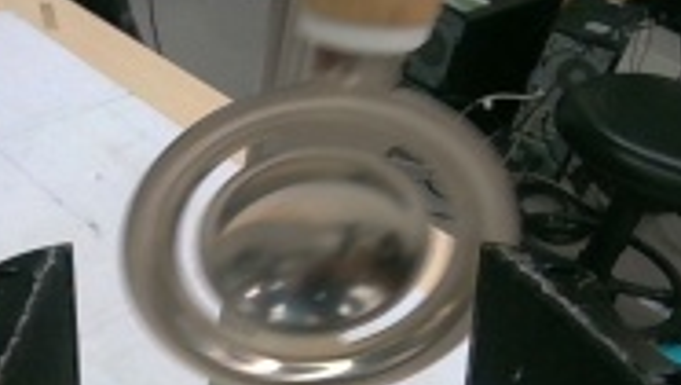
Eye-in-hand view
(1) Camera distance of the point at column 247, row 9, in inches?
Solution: 99.1
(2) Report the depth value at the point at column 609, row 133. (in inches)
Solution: 48.1
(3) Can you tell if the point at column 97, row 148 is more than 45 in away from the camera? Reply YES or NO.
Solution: NO.
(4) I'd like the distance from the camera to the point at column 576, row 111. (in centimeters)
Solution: 127.7
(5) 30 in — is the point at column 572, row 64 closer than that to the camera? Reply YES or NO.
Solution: NO.
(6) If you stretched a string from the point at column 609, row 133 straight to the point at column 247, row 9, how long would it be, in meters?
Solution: 1.536
